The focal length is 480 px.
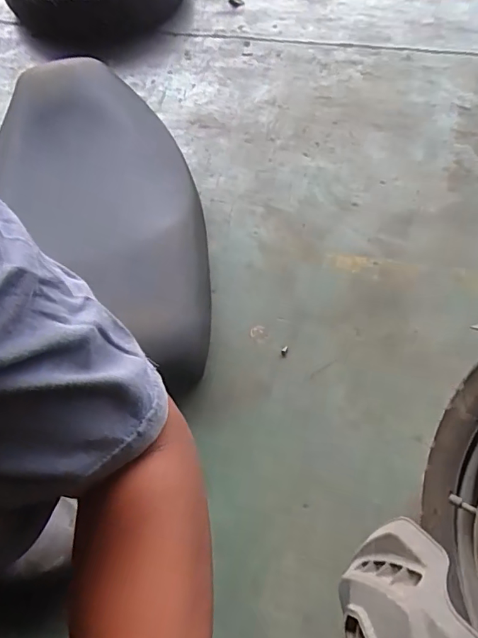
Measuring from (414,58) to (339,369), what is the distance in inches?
29.13

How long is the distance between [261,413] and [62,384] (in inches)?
19.11

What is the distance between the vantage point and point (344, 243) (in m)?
0.81

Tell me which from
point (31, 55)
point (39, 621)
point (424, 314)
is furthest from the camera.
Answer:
point (31, 55)

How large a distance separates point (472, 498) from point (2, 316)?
0.51 m

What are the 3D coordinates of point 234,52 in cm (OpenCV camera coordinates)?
(-1.2, -57.8, 106.2)

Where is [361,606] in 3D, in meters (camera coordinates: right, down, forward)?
(0.106, 0.250, 0.423)

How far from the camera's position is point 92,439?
0.24 meters

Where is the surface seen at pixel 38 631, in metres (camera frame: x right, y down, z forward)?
(-0.226, 0.353, 0.525)

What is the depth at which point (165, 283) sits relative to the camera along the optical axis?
71.9 cm

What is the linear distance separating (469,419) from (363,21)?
0.95 metres

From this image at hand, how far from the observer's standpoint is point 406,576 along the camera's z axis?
409 mm

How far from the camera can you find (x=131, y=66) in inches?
40.93

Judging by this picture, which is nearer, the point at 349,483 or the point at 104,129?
the point at 349,483

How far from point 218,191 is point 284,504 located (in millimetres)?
540

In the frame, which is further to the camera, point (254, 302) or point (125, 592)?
point (254, 302)

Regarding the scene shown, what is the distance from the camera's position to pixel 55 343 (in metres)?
0.22

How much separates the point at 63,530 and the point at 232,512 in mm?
205

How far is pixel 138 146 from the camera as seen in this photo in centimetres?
80.3

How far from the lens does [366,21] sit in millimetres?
1098

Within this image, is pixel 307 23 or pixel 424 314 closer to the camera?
pixel 424 314

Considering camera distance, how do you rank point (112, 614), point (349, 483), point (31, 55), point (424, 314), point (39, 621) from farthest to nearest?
point (31, 55) → point (424, 314) → point (349, 483) → point (39, 621) → point (112, 614)

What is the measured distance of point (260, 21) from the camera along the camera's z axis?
112.5 cm
